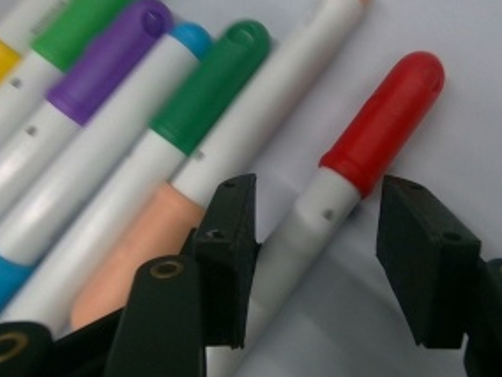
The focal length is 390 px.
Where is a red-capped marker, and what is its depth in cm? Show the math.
Pixel: (363, 153)
Endpoints: (296, 201), (335, 231)
Apparent size = sqrt((335 - 296)^2 + (231 - 201)^2) = 49 px
True size: about 1.4 cm
Depth = focal length * true size / apparent size = 390 * 1.4 / 49 = 11.1 cm
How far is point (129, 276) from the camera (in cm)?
10.6
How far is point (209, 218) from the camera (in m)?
0.075
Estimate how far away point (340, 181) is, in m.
0.111
